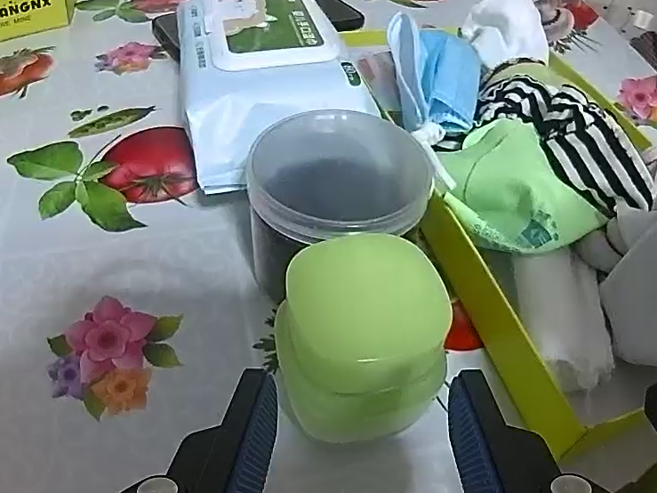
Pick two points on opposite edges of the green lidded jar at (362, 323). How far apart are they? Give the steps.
Real span ≈ 6.7 cm
Edge pixels: (354, 234), (374, 439)
Span in pixels = √((374 − 354)² + (439 − 234)²) = 206 px
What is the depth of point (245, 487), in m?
0.090
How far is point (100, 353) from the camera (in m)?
0.202
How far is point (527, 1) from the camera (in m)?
0.339
